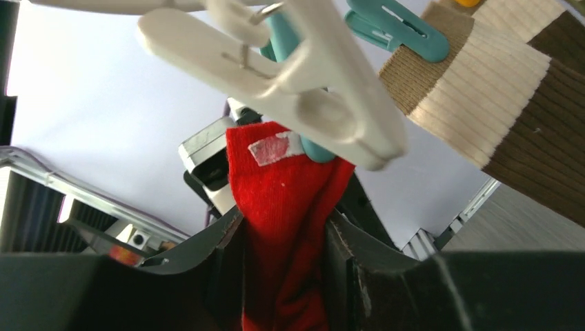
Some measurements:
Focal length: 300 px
Please report the distance between the lens and the red sock. (in inches)
=> 4.4 inches
If I wanted my jaws lined up with the red sock, how far would I slide sideways in inches?
=> right by 0.1 inches
